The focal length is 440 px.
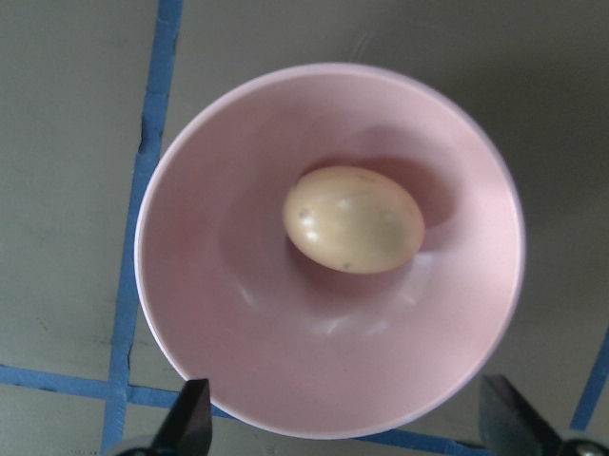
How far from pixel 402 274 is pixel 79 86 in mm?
163

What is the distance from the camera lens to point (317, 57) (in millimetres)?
190

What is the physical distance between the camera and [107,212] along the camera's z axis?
0.202 meters

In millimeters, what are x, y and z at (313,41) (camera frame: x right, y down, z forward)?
(2, -80, 188)

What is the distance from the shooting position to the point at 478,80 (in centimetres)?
19.4

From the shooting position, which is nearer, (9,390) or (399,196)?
(399,196)

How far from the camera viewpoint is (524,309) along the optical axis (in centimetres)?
21.9

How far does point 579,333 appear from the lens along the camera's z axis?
8.75 inches

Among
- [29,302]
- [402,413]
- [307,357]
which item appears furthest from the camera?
[29,302]

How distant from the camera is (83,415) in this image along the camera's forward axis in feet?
0.736

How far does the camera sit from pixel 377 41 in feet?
0.622

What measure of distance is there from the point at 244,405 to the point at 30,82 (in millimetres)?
163

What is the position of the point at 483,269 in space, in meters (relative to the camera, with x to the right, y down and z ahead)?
(0.066, 0.016, 0.166)

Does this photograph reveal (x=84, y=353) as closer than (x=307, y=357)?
No

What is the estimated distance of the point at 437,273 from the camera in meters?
0.185

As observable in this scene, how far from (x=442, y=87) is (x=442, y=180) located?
5.1 cm

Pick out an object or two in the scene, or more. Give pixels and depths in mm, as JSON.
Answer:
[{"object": "egg", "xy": [354, 218], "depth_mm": 166}]

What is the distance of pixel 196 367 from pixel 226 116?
91 mm
